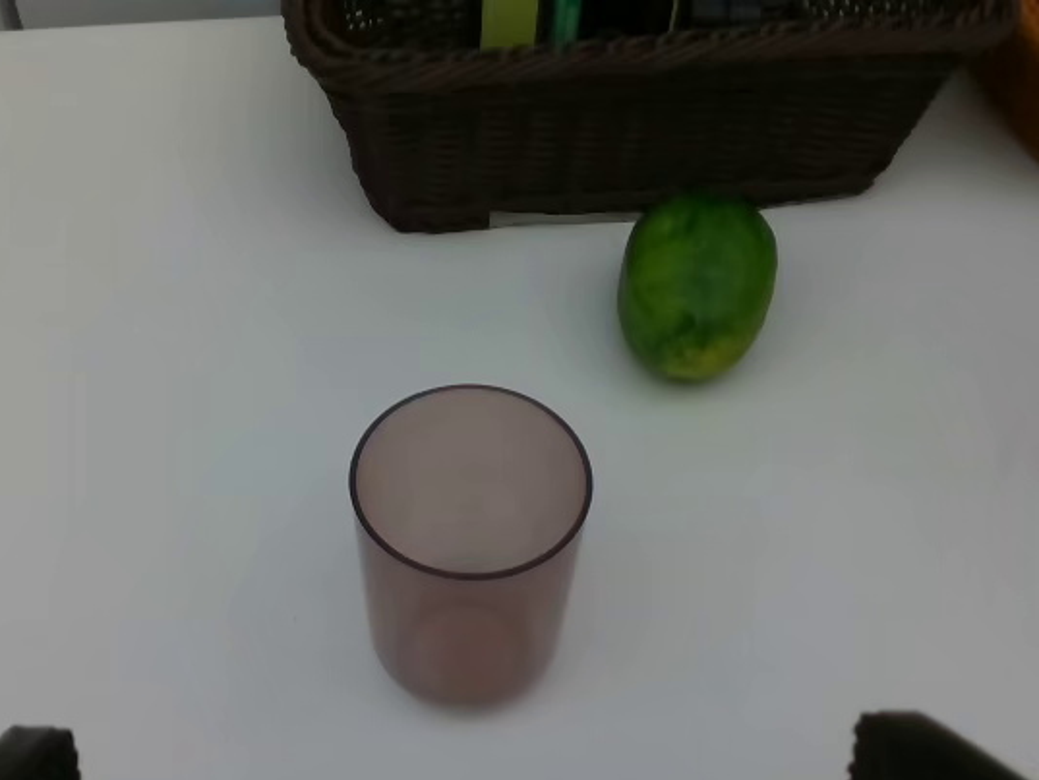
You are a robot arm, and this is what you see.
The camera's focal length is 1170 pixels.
Which is closer: the green fruit, the purple-brown cup?
Answer: purple-brown cup
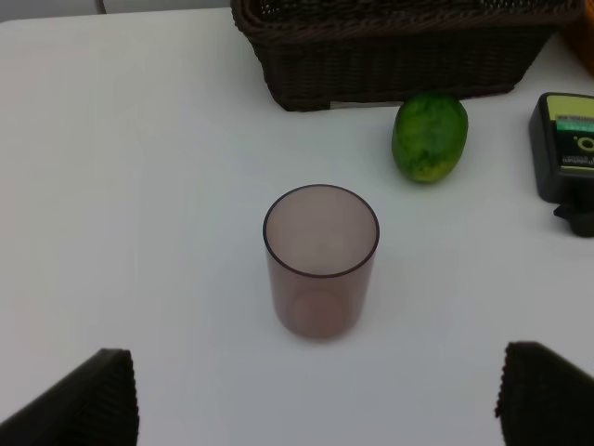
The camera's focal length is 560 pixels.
Which is closer: the green fruit, the purple-brown cup?
Answer: purple-brown cup
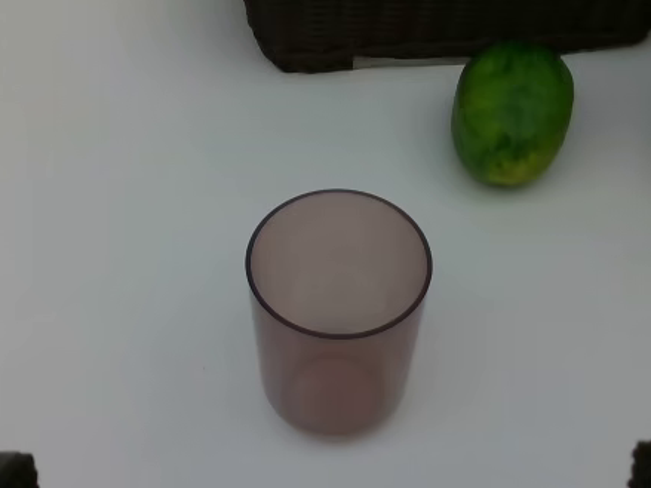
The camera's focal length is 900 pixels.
Which is closer: the lime, the upright purple-brown cup?
Answer: upright purple-brown cup
